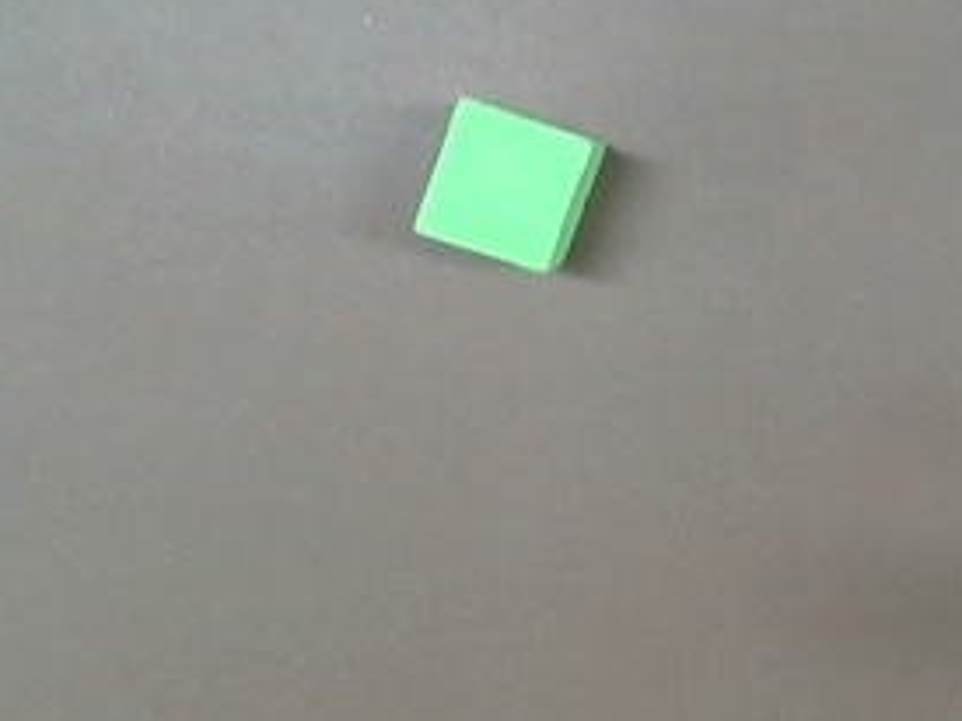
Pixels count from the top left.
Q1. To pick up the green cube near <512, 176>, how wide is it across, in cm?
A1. 6.3 cm

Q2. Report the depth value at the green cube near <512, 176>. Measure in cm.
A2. 56.6 cm

